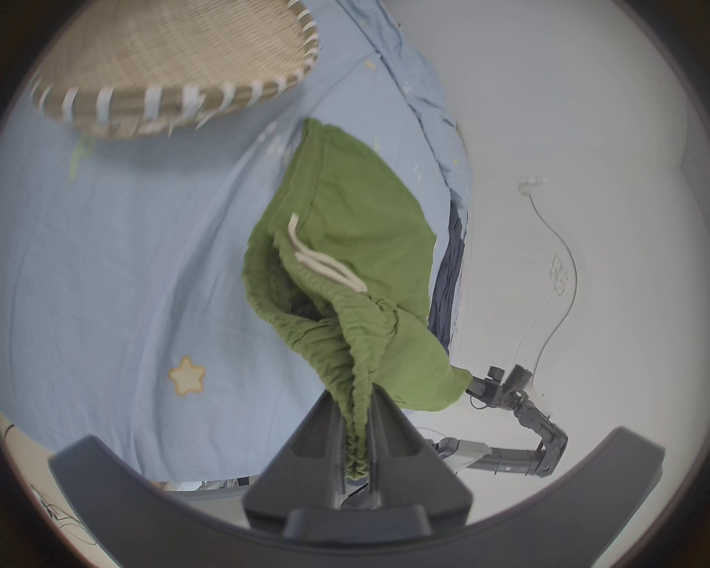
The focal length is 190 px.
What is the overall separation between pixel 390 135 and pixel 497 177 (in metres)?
1.335

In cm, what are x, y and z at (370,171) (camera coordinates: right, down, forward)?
(2.4, -17.1, 26.4)

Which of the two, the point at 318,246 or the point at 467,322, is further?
the point at 467,322

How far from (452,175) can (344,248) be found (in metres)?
0.748

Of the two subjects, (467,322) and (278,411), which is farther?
(467,322)

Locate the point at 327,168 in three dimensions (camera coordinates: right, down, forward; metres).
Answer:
(-0.032, -0.135, 0.201)

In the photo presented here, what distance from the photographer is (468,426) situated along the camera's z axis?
722mm

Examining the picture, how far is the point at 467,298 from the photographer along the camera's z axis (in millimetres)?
977

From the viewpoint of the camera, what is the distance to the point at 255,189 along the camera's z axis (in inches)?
6.48

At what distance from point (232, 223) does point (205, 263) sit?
0.144 ft

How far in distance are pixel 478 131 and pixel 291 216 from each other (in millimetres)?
1894

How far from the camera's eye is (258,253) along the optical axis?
14.7cm

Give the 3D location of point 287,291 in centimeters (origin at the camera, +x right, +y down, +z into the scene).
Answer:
(-5.8, 0.6, 16.0)

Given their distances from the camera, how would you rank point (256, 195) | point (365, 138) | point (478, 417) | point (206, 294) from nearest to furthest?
point (206, 294) → point (256, 195) → point (365, 138) → point (478, 417)

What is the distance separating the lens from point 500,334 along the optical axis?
80.9 centimetres

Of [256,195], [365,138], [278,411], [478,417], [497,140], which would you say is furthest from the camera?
[497,140]

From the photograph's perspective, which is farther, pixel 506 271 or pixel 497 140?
pixel 497 140

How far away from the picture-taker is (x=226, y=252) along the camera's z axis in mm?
152

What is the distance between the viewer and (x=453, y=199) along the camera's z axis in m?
0.785

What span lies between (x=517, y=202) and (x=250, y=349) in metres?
1.505

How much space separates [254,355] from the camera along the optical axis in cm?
17.8

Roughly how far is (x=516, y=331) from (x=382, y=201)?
0.975m

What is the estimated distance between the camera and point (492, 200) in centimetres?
105.6
